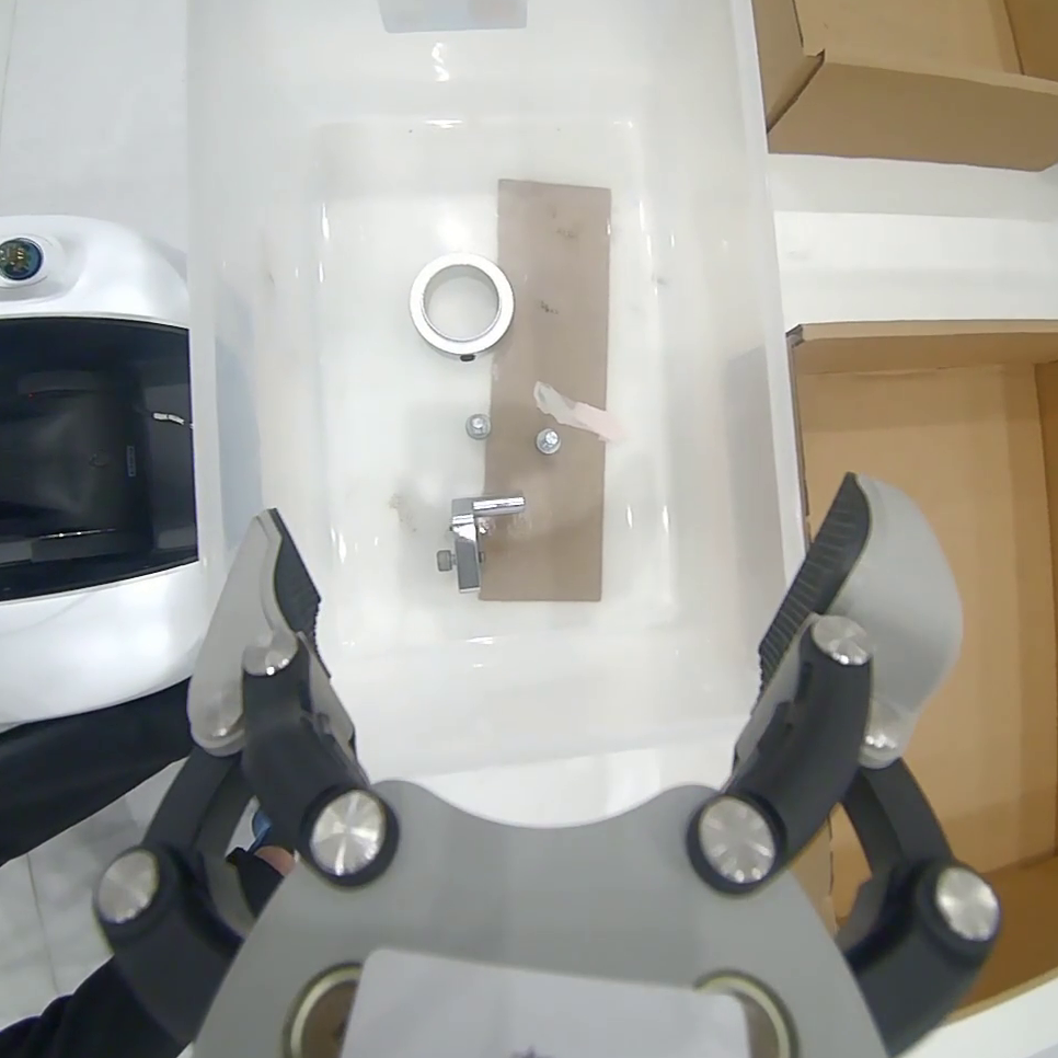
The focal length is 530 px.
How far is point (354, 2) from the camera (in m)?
0.198
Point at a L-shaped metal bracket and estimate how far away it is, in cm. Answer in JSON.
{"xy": [472, 537], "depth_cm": 26.1}
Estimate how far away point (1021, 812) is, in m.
0.296
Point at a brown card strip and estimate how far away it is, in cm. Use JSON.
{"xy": [553, 389], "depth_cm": 27.0}
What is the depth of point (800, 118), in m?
0.262
